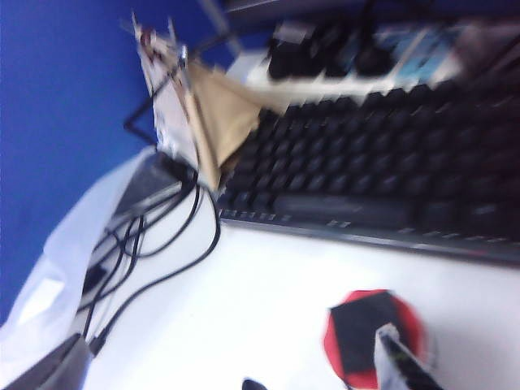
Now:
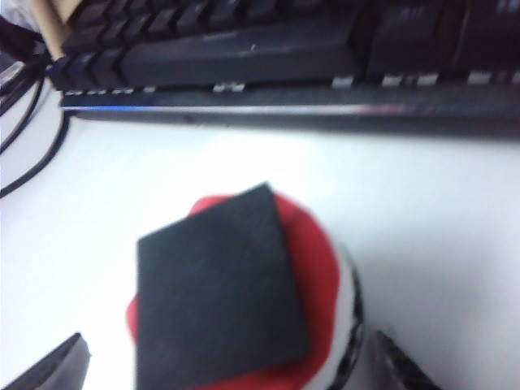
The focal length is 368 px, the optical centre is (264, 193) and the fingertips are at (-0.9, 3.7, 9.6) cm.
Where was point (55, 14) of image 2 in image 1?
[215, 161]
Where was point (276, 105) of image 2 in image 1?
[369, 237]
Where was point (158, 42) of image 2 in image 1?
[297, 196]
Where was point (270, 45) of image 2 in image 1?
[367, 209]
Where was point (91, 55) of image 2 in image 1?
[248, 194]
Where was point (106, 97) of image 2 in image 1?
[255, 216]
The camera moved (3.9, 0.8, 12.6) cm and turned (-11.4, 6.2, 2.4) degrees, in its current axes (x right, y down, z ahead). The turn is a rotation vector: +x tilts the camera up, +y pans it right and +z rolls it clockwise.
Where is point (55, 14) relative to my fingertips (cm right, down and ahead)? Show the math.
Match in image 1: (215, 161)
Lens distortion: small
Corrected for the turn = (215, 161) rotated by (11.4, -6.2, -2.4) degrees = (168, 86)
Shift in x = 168 − 55 = 113 px
Pixels from centre = 168 − 264 = -96 px
Depth = (focal length × move right − pixels from centre × move ahead) ÷ shift = (368 × 3.9 − (-96) × 12.6) ÷ 113 = (1435.2 − (-1209.6)) ÷ 113 = 2644.8 ÷ 113 = 23.4 cm
Right of the camera = (x − centre x) × depth ÷ focal length = (55 − 264) × 23.4 ÷ 368 = -13.3 cm
Down from the camera = (y − centre y) × depth ÷ focal length = (14 − 193) × 23.4 ÷ 368 = -11.4 cm
Offset = (right, down, depth) − fingertips = (-13.3, -11.4, 23.4) − (-0.9, 3.7, 9.6) = (-12.4, -15.1, 13.8) cm
Would closing now pinch that exact spot? no
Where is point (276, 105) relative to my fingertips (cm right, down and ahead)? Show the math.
Match in image 1: (369, 237)
Lens distortion: small
Corrected for the turn = (369, 237) rotated by (11.4, -6.2, -2.4) degrees = (327, 160)
Shift in y = 160 − 105 = 55 px
Pixels from centre = 160 − 193 = -33 px
Depth = (focal length × move down − pixels from centre × move ahead) ÷ shift = (368 × 0.8 − (-33) × 12.6) ÷ 55 = (294.4 − (-415.8)) ÷ 55 = 710.2 ÷ 55 = 12.9 cm
Right of the camera = (x − centre x) × depth ÷ focal length = (276 − 264) × 12.9 ÷ 368 = 0.4 cm
Down from the camera = (y − centre y) × depth ÷ focal length = (105 − 193) × 12.9 ÷ 368 = -3.1 cm
Offset = (right, down, depth) − fingertips = (0.4, -3.1, 12.9) − (-0.9, 3.7, 9.6) = (1.3, -6.8, 3.3) cm
Would closing now pinch that exact spot? no
